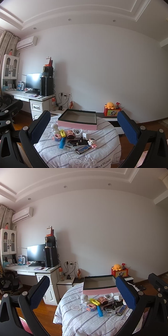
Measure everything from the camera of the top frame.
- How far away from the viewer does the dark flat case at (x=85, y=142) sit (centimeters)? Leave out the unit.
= 34.2
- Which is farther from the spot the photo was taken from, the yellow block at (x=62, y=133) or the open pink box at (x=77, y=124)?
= open pink box
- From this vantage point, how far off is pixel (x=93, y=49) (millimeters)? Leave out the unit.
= 1662
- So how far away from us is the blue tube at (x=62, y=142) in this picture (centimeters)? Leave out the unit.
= 31.8
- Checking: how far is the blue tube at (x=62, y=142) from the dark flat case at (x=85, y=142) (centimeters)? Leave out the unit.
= 12.3
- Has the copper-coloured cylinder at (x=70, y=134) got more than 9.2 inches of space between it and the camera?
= Yes
